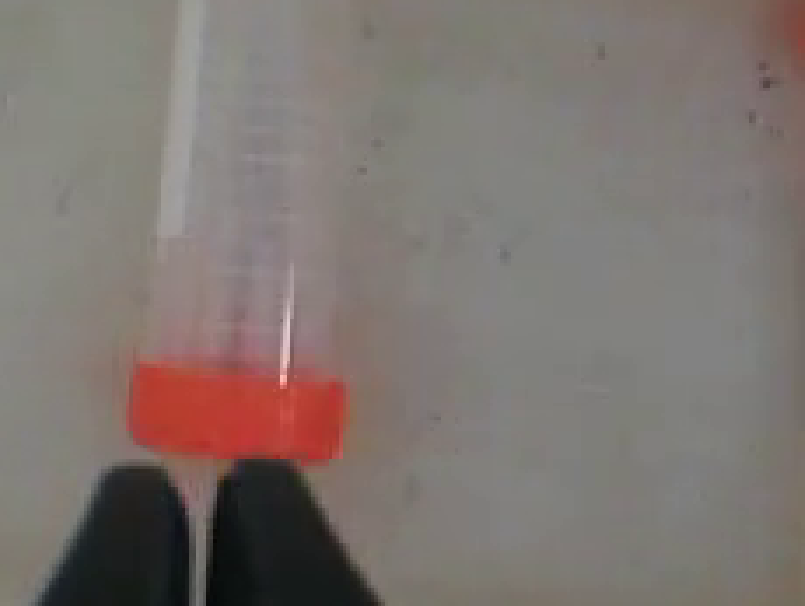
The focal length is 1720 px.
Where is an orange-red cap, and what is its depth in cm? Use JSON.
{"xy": [190, 408], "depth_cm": 28.6}
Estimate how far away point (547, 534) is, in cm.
28.6
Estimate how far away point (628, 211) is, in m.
0.288
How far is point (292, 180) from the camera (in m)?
0.291
